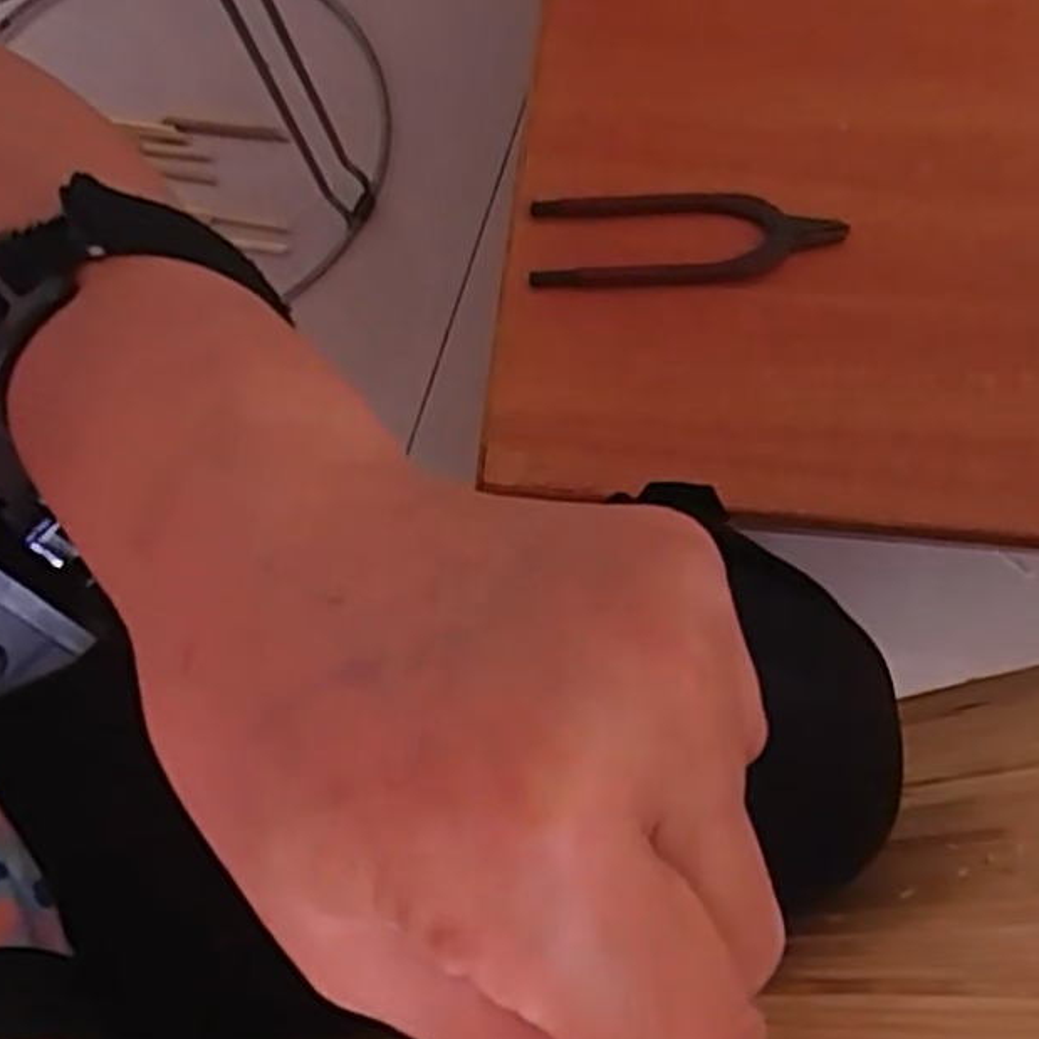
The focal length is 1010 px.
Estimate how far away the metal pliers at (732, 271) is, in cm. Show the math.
Opposite edges: (540, 221), (845, 221)
Actual span across the line of sight ~ 15.1 cm
Span in the image = 845 - 540 = 305 px
Distance = focal length * actual span / span in the image = 1010 * 15.1 / 305 = 50.0 cm
